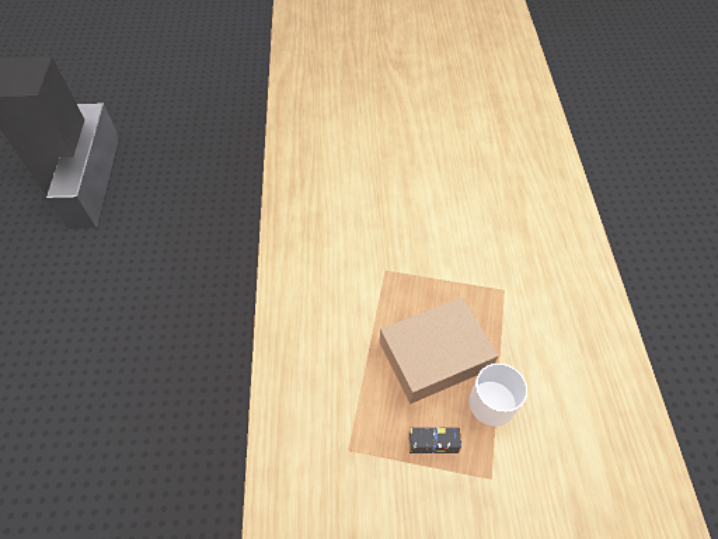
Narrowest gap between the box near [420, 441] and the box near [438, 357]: 6 centimeters
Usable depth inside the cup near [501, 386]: 8 centimeters
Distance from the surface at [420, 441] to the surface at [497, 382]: 20 centimeters
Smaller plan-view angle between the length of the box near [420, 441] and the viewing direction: 90°
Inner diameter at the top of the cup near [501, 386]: 9 centimeters
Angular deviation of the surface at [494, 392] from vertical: 90°
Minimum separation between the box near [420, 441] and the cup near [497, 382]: 5 centimeters
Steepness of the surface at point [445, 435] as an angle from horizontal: 0°
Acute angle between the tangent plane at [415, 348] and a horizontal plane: 0°
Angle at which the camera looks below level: 57°
